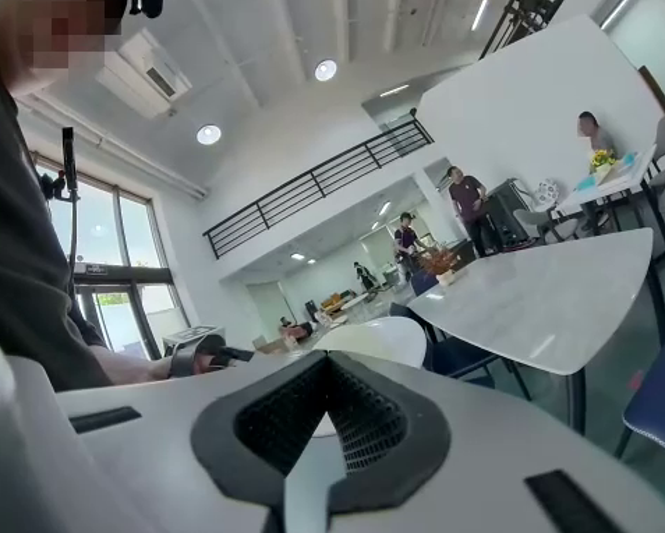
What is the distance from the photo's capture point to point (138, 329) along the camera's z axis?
2.414 m

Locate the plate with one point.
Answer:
[374,342]

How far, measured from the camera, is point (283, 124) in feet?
14.937

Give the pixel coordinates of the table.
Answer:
(548,296)

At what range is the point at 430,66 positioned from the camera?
422.5 centimetres

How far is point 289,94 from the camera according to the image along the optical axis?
4490 mm

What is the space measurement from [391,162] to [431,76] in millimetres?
3386

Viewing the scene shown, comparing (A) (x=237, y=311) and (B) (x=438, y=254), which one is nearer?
(B) (x=438, y=254)

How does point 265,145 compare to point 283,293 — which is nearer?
point 265,145

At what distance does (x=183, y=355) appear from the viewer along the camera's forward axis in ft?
0.636

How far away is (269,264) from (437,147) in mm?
5202

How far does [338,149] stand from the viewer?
4.505m

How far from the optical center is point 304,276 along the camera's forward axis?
7.612 metres

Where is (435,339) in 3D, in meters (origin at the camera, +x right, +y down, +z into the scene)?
(0.654, 0.472, 1.251)

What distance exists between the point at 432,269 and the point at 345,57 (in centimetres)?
621.3

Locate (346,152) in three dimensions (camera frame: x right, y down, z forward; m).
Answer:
(0.329, -2.599, 4.440)

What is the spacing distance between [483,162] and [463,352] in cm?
400.0

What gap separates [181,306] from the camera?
11.394 feet
